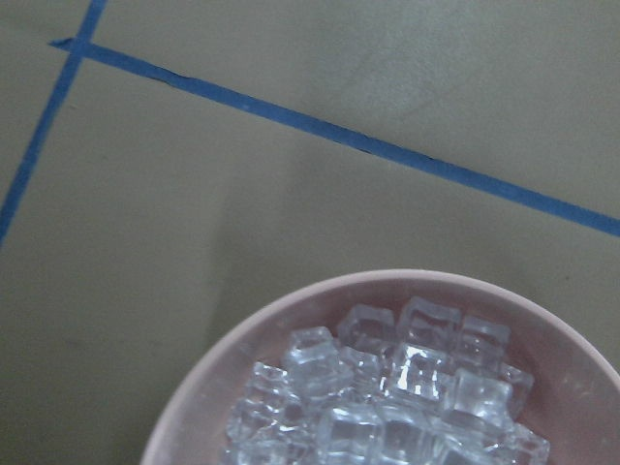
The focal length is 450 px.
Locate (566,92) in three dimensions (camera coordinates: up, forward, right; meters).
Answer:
(0.086, 0.278, 0.159)

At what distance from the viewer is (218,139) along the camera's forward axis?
0.910 feet

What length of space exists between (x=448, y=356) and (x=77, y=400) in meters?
0.21

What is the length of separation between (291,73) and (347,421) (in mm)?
203

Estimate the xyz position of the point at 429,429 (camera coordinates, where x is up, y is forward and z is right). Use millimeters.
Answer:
(-90, 204, 54)

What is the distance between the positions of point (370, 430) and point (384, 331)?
4.5cm

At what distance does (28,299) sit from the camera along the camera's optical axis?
0.889 feet

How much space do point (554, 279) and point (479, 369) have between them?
9.8 centimetres

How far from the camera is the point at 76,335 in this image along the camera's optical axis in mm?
269

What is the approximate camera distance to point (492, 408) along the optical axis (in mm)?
206

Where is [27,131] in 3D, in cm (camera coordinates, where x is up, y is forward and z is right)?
(6.2, 27.9, -17.7)

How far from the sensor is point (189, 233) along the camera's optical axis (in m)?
0.27

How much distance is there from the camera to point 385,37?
0.28m

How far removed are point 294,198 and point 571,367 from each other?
16.6 centimetres

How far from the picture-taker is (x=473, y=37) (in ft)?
0.92

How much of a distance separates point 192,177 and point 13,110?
121 mm

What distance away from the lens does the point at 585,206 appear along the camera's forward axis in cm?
27.2

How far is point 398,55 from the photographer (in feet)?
0.92
